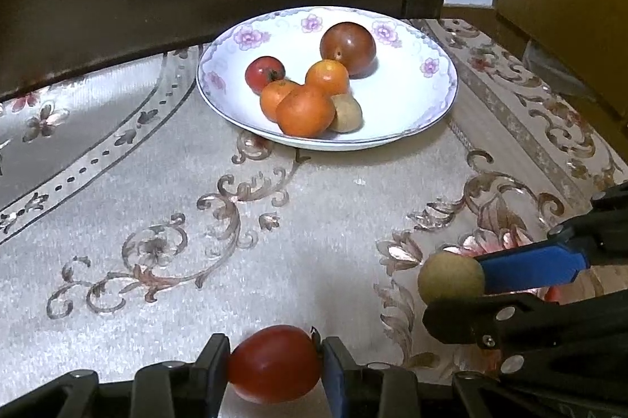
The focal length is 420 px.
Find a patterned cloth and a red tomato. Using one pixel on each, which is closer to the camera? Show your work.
Patterned cloth: pixel (170, 308), depth ≈ 20.2 cm
Red tomato: pixel (274, 365), depth ≈ 13.5 cm
Compare the depths: 13.5 < 20.2
Closer to the camera: red tomato
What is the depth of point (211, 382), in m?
0.11
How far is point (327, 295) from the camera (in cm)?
20.3
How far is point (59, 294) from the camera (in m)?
0.21
